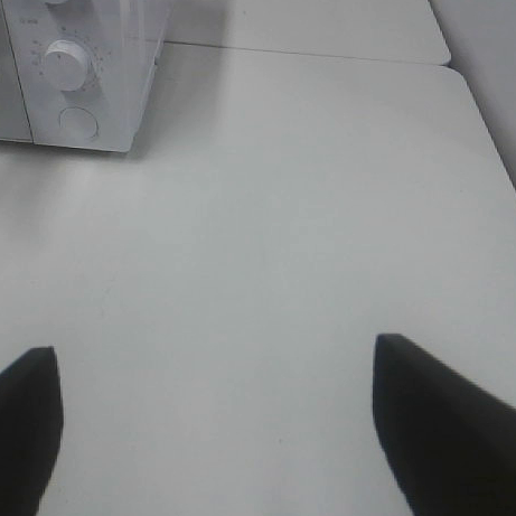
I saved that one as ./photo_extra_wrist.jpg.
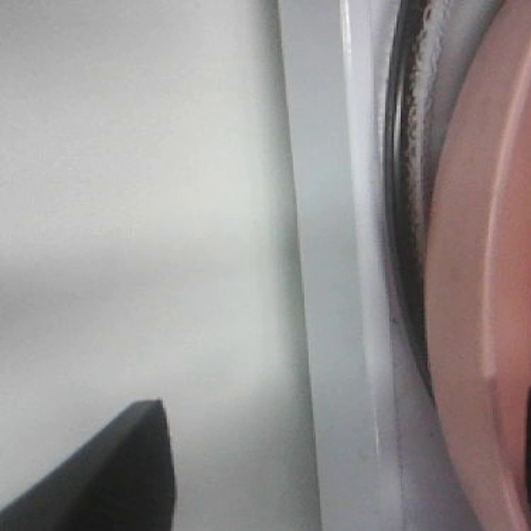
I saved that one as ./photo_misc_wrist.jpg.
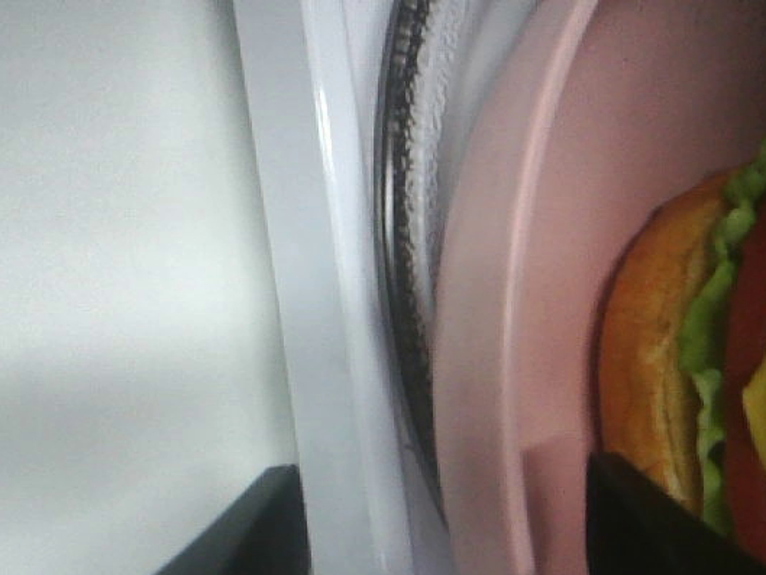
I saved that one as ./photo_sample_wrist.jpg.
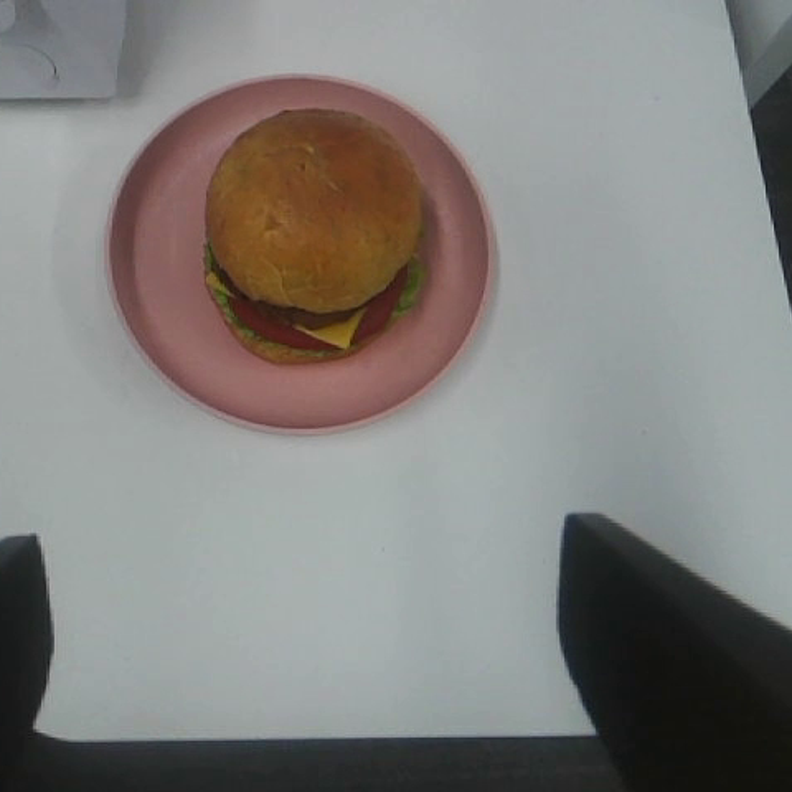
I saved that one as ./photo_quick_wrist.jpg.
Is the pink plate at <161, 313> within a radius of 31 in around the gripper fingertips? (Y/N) Y
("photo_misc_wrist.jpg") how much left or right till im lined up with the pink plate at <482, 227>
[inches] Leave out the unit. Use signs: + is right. 0.9
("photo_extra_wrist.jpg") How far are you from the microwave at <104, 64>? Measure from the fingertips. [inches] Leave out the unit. 15.8
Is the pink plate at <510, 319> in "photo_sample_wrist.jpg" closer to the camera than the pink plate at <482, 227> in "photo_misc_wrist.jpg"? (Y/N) Y
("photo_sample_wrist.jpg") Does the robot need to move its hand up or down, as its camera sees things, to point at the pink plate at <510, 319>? up
